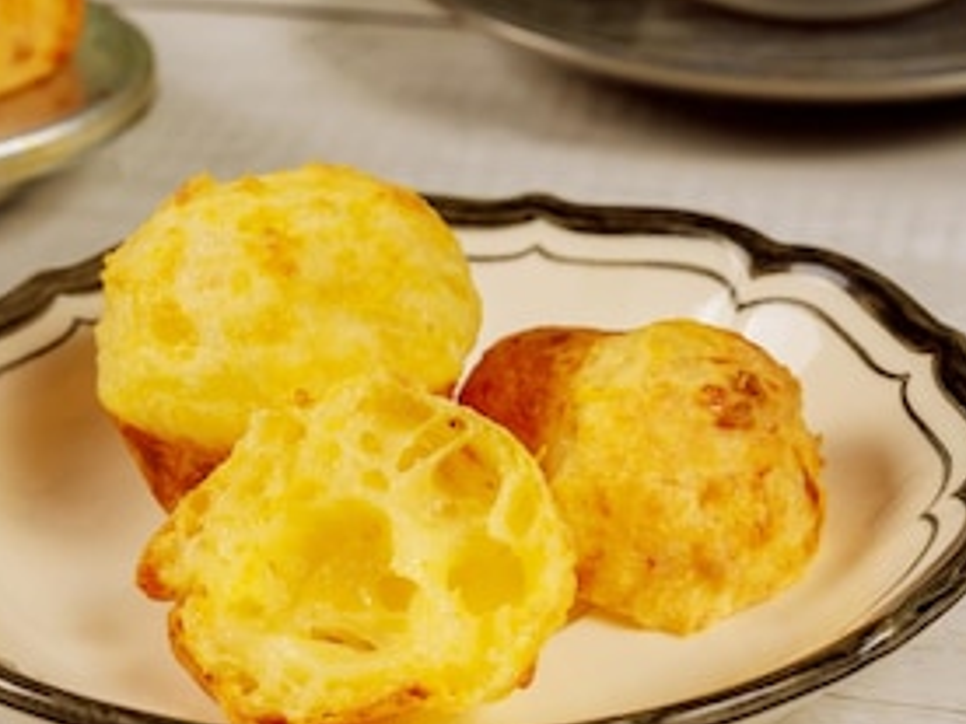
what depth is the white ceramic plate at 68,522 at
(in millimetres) 613 mm
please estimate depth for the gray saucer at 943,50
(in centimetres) 75.0 cm
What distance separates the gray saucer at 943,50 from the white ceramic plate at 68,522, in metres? 0.208 m
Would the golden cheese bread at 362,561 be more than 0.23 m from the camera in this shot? Yes
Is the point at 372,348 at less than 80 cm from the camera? Yes
